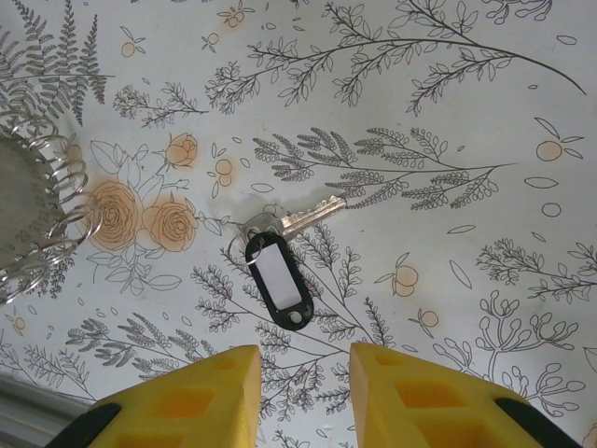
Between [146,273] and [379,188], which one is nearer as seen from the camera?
[379,188]

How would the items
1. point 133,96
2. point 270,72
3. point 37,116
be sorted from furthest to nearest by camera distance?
point 37,116
point 133,96
point 270,72

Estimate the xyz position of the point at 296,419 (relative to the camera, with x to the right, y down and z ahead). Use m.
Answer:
(-0.002, 0.094, 0.174)

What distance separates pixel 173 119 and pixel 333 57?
0.285ft

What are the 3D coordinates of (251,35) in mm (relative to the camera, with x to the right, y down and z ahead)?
(-24, -90, 174)

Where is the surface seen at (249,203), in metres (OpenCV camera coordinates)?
(-0.025, -0.010, 0.177)

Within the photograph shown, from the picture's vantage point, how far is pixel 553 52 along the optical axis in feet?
0.451

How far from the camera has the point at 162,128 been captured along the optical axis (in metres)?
0.190

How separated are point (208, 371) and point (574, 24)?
17.2cm

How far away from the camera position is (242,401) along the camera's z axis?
0.228ft

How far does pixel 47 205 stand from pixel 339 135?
0.572 ft

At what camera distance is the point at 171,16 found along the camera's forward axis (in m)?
0.186

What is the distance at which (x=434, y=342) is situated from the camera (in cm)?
15.4

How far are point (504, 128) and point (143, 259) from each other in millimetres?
184

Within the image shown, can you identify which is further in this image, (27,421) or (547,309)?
(27,421)

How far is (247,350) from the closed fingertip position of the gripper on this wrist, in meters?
0.016

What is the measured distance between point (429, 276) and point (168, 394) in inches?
4.58

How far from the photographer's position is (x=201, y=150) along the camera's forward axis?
18.4cm

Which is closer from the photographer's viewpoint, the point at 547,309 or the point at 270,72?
the point at 547,309

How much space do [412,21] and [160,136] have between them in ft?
0.436

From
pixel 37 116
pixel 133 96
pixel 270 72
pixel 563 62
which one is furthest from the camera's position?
pixel 37 116

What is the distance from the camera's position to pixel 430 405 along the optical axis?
7.2 centimetres

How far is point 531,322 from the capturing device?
0.469 feet

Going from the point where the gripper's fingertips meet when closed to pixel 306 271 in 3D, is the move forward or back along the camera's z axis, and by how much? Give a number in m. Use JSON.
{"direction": "forward", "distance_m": 0.077}

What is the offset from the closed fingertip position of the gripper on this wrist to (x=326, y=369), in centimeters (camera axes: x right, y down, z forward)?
(1.0, 3.2, 7.6)

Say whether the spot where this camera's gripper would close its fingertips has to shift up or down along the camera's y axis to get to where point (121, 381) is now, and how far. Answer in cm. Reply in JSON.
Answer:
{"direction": "down", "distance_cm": 5.4}

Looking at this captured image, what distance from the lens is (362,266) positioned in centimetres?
16.2
